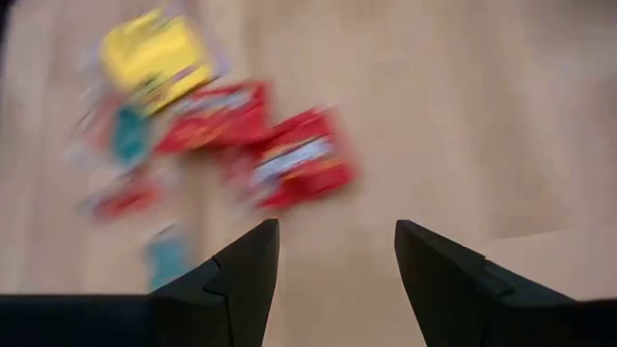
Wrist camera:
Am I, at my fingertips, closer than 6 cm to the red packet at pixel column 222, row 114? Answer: no
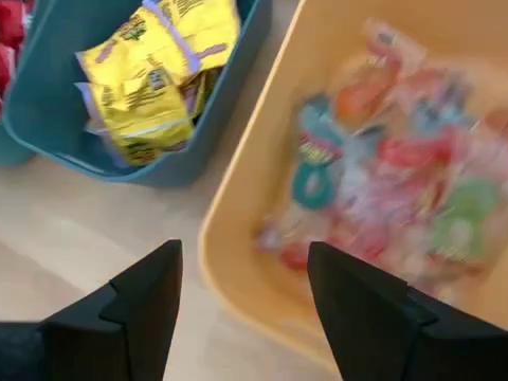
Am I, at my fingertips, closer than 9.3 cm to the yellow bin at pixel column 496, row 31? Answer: no
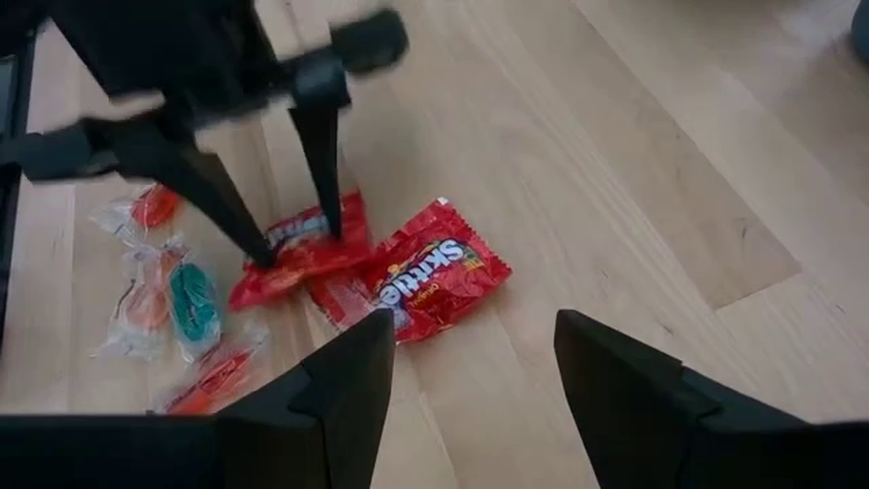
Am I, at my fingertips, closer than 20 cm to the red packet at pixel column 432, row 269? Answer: yes
